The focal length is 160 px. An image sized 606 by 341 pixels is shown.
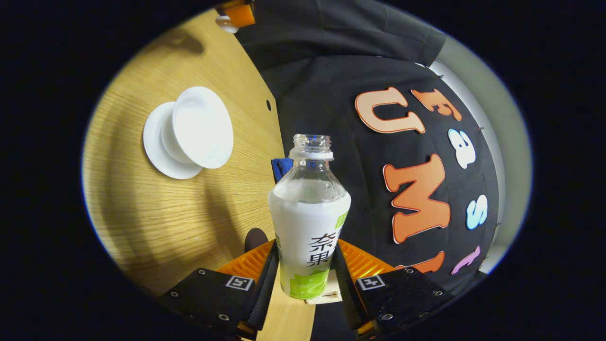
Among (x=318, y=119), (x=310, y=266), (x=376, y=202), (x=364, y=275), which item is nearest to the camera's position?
(x=364, y=275)

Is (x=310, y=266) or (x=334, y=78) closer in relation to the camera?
(x=310, y=266)

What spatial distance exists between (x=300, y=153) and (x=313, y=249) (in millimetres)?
72

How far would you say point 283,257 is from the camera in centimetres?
10.5

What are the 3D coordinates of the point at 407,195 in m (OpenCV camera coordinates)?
(0.379, 0.088, 0.456)

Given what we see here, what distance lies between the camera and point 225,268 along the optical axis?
0.246ft

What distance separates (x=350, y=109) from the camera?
22.45 inches

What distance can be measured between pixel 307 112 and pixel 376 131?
0.299 metres

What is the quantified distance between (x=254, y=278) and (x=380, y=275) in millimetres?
76

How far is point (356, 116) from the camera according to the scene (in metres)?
0.558

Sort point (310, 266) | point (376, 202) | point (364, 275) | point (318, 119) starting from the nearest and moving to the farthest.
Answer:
1. point (364, 275)
2. point (310, 266)
3. point (376, 202)
4. point (318, 119)

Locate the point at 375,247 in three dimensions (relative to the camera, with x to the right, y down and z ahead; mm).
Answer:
(262, 305, 455)

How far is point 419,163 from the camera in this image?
46.8cm

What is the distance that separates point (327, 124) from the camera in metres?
0.576

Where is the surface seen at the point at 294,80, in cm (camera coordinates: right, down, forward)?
(-5.0, -56.0, 65.4)

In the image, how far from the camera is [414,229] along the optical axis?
42.3cm

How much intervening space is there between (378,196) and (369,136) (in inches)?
10.28

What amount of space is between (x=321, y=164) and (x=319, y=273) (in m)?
0.106

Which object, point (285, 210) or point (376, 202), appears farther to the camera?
point (376, 202)

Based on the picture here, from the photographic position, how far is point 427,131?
1.594 feet

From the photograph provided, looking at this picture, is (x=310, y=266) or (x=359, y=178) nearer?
(x=310, y=266)

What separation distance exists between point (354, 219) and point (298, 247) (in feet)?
1.508

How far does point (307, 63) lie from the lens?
0.668 m
